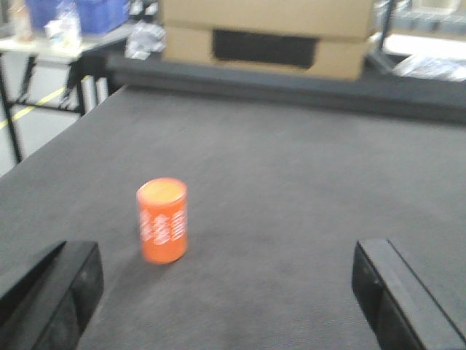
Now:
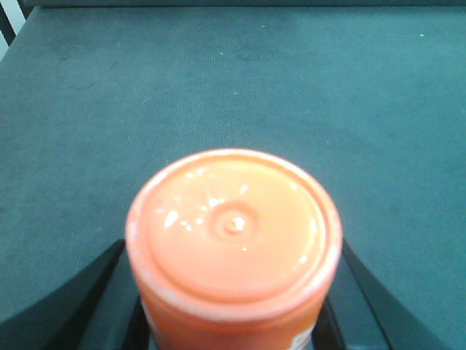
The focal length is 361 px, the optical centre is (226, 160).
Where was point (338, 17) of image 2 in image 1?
[396, 123]
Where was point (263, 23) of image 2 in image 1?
[323, 119]
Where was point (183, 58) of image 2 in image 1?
[245, 132]
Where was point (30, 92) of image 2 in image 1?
[102, 138]
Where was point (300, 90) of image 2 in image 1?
[361, 168]
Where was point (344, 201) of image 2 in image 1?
hidden
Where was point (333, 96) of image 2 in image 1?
[396, 177]
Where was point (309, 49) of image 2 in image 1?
[368, 141]
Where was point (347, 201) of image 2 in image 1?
hidden
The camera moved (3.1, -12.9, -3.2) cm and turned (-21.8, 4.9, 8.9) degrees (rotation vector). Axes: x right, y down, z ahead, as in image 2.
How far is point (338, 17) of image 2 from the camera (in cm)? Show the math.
Same point in image 1: (396, 123)
Lens distortion: small
Corrected for the turn = (396, 123) rotated by (21.8, -4.9, -8.9) degrees = (360, -52)
Parallax in y = -52 - 17 = -69 px
Pixels from centre = -52 - 160 = -212 px
Depth = (focal length × move down - pixels from centre × move ahead) / parallax = (361 × (-12.9) - (-212) × (-3.2)) / (-69) = (-4656.9 - 678.4) / (-69) = -5335.3 / (-69) = 77.3 cm
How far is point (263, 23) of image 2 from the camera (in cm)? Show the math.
Same point in image 1: (323, 119)
Lens distortion: small
Corrected for the turn = (323, 119) rotated by (21.8, -4.9, -8.9) degrees = (281, -46)
Parallax in y = -46 - 23 = -69 px
Pixels from centre = -46 - 160 = -206 px
Depth = (focal length × move down - pixels from centre × move ahead) / parallax = (361 × (-12.9) - (-206) × (-3.2)) / (-69) = (-4656.9 - 659.2) / (-69) = -5316.1 / (-69) = 77.0 cm
